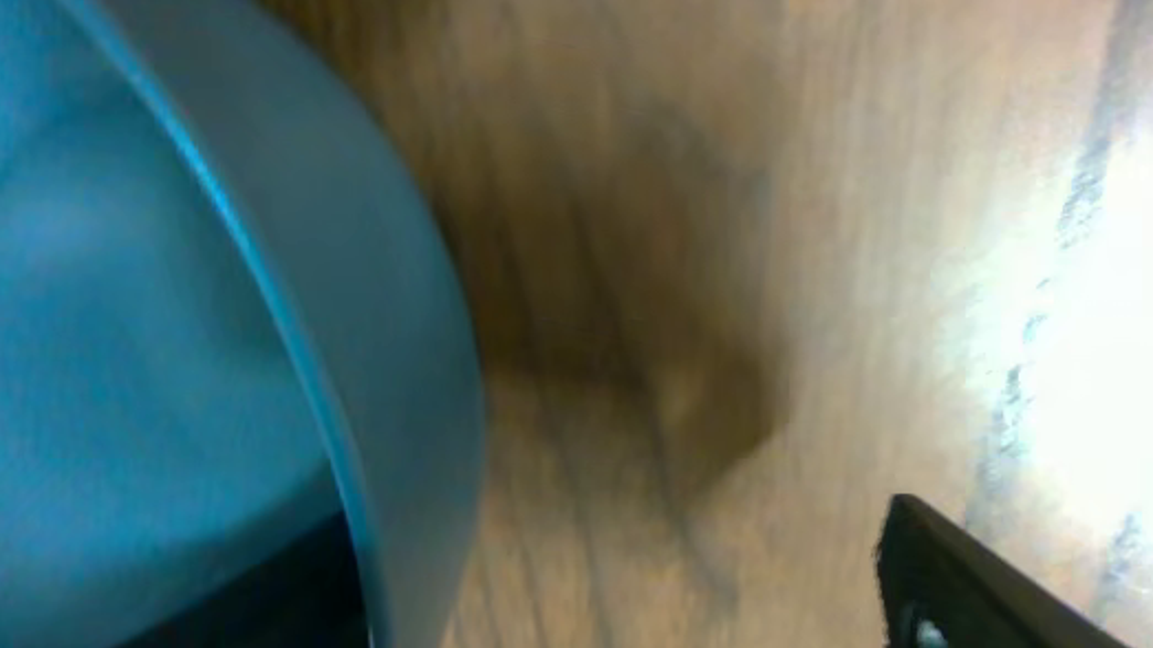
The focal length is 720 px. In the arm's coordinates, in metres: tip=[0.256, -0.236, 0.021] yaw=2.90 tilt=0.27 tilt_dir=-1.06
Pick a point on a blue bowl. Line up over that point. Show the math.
Blue bowl: pixel (210, 349)
Spot straight below the gripper: (676, 443)
Gap right in the picture ≈ -0.088 m
Gap up in the picture ≈ 0.012 m
Picture right, in the arm's axes = (cos(yaw), sin(yaw)) = (cos(2.90), sin(2.90)) = (-0.971, 0.239)
Picture up, in the arm's axes = (-sin(yaw), cos(yaw)) = (-0.239, -0.971)
Move = gap right * picture right + gap up * picture up = -0.088 * (-0.971, 0.239) + 0.012 * (-0.239, -0.971) = (0.083, -0.033) m
Target = tip + move = (0.256, -0.236) + (0.083, -0.033) = (0.339, -0.269) m
Distance to move = sqrt(0.083^2 + (-0.033)^2) = 0.089 m
Lined up before moving (within 0.02 m)? 0.089 >= 0.02, so no
